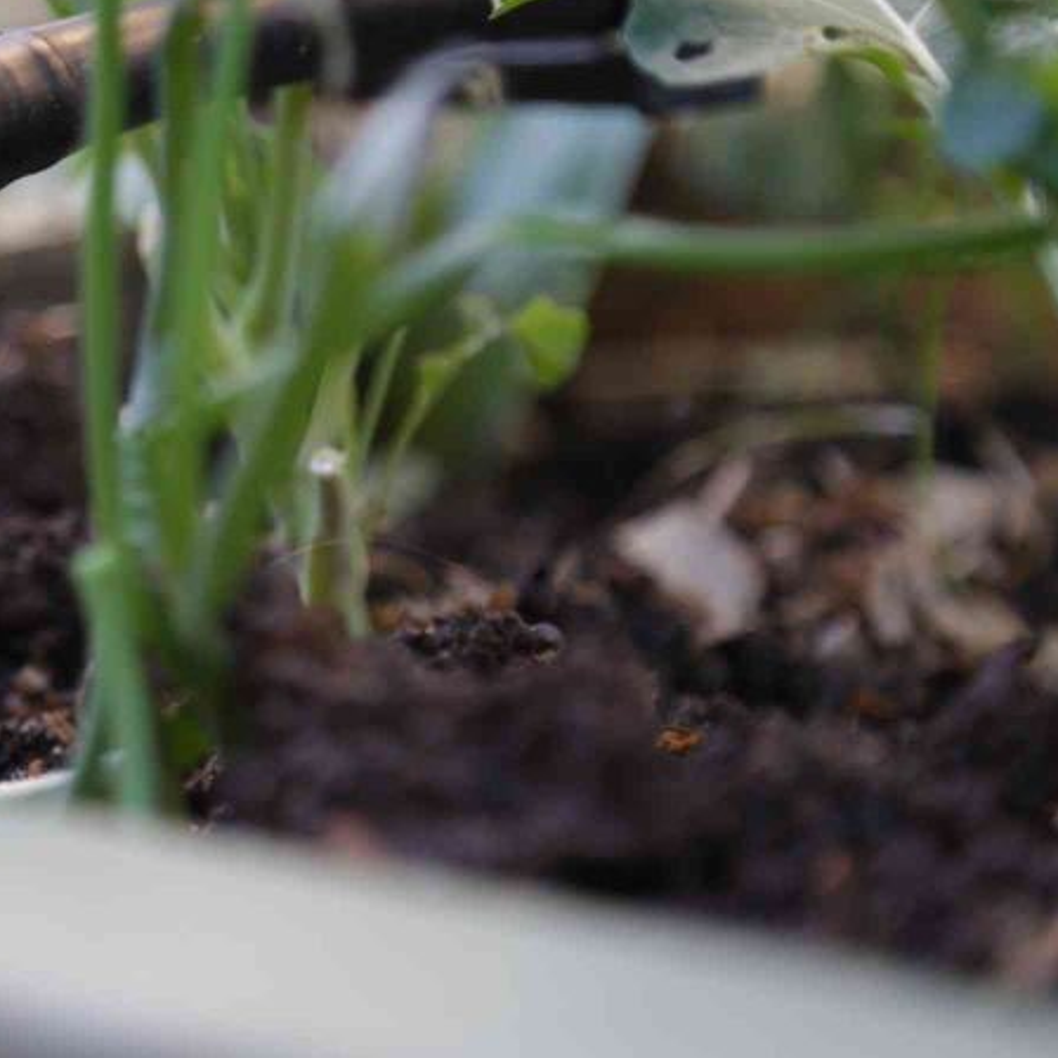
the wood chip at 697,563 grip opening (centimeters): 1.5
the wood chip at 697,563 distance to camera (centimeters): 52.5
